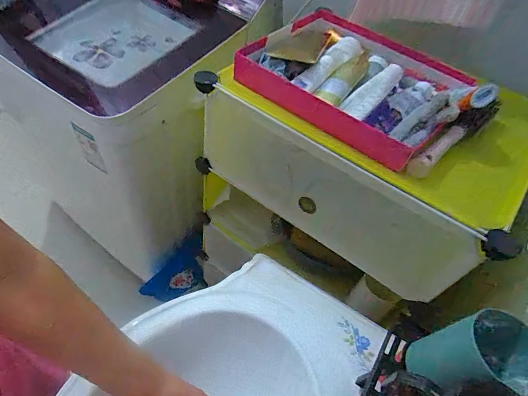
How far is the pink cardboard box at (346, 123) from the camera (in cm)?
51.4
